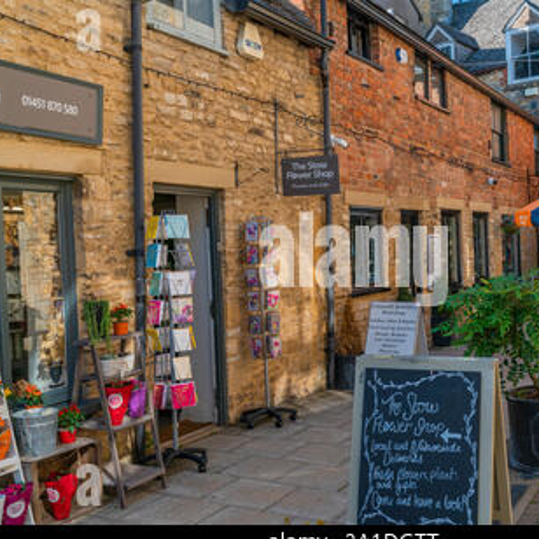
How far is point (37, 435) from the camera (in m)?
4.34
